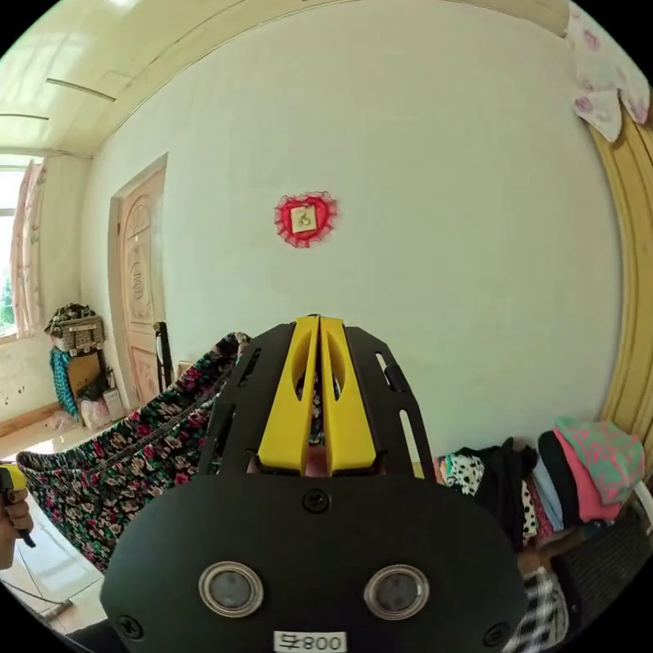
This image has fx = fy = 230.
Distance of the point at (192, 267) from the lens? Answer in a sentence. It's roughly 104.2 centimetres from the lens.
Roughly how far is the point at (318, 247) from the point at (420, 225) in the actual scene? Tell me briefly. Estimated: 38.0 centimetres.
Range to the point at (115, 290)? Tell me briefly. 137.4 centimetres from the camera.
How far is the point at (340, 209) located from the point at (115, 290)? Tell me briefly. Looks like 184.6 centimetres.
